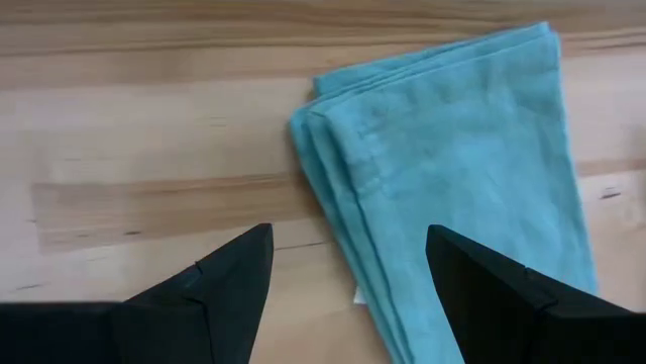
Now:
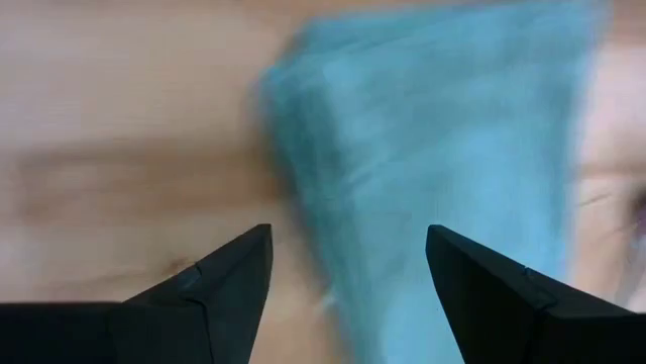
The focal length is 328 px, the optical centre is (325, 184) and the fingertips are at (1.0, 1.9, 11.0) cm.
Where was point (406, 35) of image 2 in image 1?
[400, 72]
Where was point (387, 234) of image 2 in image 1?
[404, 240]
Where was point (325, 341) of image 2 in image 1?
[360, 340]
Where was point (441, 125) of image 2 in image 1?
[440, 140]
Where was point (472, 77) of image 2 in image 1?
[461, 99]
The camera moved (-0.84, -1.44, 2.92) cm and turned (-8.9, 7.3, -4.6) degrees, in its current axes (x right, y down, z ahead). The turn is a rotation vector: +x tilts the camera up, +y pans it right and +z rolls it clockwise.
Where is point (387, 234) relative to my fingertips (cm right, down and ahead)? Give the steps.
Match in image 1: (404, 240)
Lens distortion: small
Without the rotation = (404, 240) rotated by (8.9, -7.3, 4.6) degrees = (357, 192)
Disparity in y = 192 - 234 = -42 px
Pixels from centre = 192 - 184 = 8 px
Depth = (focal length * move down - pixels from centre * move ahead) / disparity = (328 * (-1.44) - 8 * 2.92) / (-42) = (-472.32 - 23.36) / (-42) = -495.68 / (-42) = 11.8 cm
Right of the camera = (x - centre x) * depth / focal length = (387 - 325) * 11.8 / 328 = 2.2 cm
Down from the camera = (y - centre y) * depth / focal length = (234 - 184) * 11.8 / 328 = 1.8 cm
From the fingertips = (right, down, depth) - fingertips = (2.2, 1.8, 11.8) - (1.0, 1.9, 11.0) = (1.2, -0.1, 0.8) cm
Between the fingers? maybe
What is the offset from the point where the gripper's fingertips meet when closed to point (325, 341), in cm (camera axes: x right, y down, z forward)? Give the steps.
Match in image 1: (360, 340)
Lens distortion: small
Without the rotation = (360, 340) rotated by (8.9, -7.3, 4.6) degrees = (307, 282)
Disparity in y = 282 - 341 = -59 px
Pixels from centre = 282 - 184 = 98 px
Depth = (focal length * move down - pixels from centre * move ahead) / disparity = (328 * (-1.44) - 98 * 2.92) / (-59) = (-472.32 - 286.16) / (-59) = -758.48 / (-59) = 12.9 cm
Right of the camera = (x - centre x) * depth / focal length = (325 - 325) * 12.9 / 328 = 0.0 cm
Down from the camera = (y - centre y) * depth / focal length = (341 - 184) * 12.9 / 328 = 6.2 cm
From the fingertips = (right, down, depth) - fingertips = (0.0, 6.2, 12.9) - (1.0, 1.9, 11.0) = (-1.0, 4.3, 1.9) cm
Between the fingers? no
